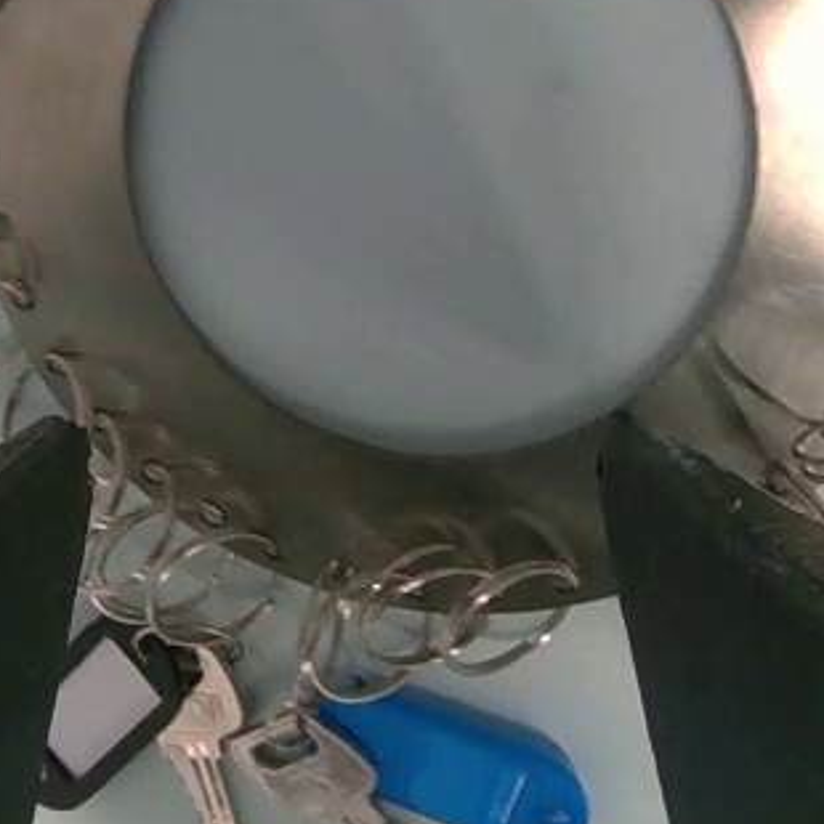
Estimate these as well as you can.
Which side of the blue key at (477,772) needs a block so the black-tagged key at (126,687) can't slide sideways into it, right or left, from the camera's view?
a. left
b. right
Answer: a
Going sideways from the left border of the picture to the blue key at (477,772), would the path cross the black-tagged key at (126,687)'s horizontal position?
a. yes
b. no
Answer: a
